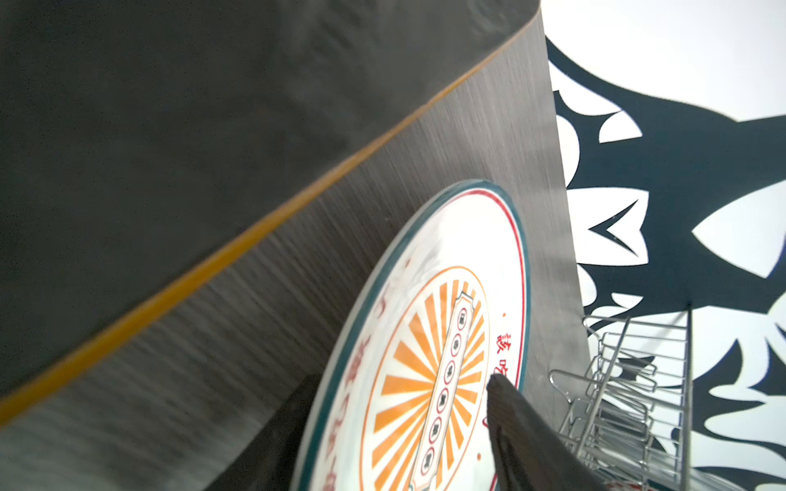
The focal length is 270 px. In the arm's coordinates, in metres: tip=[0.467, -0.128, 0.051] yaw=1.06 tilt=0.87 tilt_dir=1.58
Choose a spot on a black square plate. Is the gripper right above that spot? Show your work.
Black square plate: pixel (213, 127)
Where the gripper would land: (373, 376)
Offset right in the image ≈ -0.052 m
Offset up in the image ≈ 0.071 m
Image right, in the arm's axes = (cos(yaw), sin(yaw)) = (cos(1.06), sin(1.06)) = (0.489, 0.872)
Image up, in the arm's axes = (-sin(yaw), cos(yaw)) = (-0.872, 0.489)
Move = offset right × image right + offset up × image up = -0.052 × (0.489, 0.872) + 0.071 × (-0.872, 0.489) = (-0.087, -0.011) m
Goal = tip + move = (0.467, -0.128) + (-0.087, -0.011) = (0.380, -0.139) m
Distance to move = √((-0.087)² + (-0.011)²) = 0.088 m
Lined up (within 0.02 m)? 0.088 ≥ 0.02, so no
